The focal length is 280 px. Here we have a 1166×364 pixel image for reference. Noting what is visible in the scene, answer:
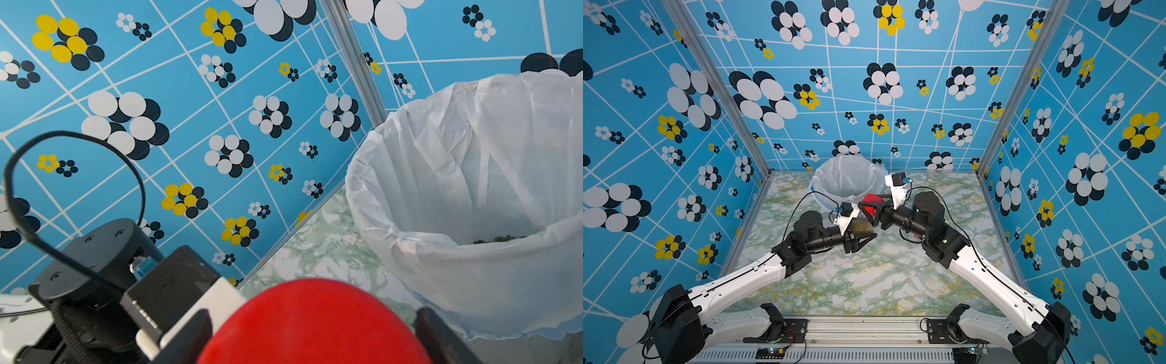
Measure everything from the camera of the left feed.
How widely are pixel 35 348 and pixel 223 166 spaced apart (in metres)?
0.48

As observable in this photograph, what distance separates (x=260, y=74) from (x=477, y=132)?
48.3 cm

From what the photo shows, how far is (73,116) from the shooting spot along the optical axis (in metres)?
0.54

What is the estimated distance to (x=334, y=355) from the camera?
7.2cm

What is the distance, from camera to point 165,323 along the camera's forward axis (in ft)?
0.35

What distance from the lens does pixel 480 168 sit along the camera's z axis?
36.6cm

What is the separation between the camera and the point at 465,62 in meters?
0.54

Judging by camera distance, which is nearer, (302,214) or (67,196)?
(67,196)

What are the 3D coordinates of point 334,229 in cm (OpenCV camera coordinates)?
(10.7, 10.2, 67.2)

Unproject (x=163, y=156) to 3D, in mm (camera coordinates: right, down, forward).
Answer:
(-274, -55, 623)

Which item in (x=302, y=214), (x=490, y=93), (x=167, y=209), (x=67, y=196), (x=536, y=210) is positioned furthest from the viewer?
(x=302, y=214)

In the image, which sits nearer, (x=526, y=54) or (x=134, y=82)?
(x=526, y=54)

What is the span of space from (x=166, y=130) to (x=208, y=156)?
104 millimetres

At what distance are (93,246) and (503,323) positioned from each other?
29.7 centimetres

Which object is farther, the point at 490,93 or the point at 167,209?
the point at 167,209

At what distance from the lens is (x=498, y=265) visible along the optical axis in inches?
7.14

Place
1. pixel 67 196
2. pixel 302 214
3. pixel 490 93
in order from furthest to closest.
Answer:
pixel 302 214 → pixel 67 196 → pixel 490 93

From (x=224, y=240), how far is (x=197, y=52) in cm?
42.2

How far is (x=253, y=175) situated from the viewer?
725 mm

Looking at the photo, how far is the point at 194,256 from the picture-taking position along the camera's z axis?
12.6 centimetres

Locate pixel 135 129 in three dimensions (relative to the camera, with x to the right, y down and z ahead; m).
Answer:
(-0.316, -0.103, 0.587)

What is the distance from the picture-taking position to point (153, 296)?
11.3 centimetres

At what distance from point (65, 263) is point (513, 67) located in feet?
2.16
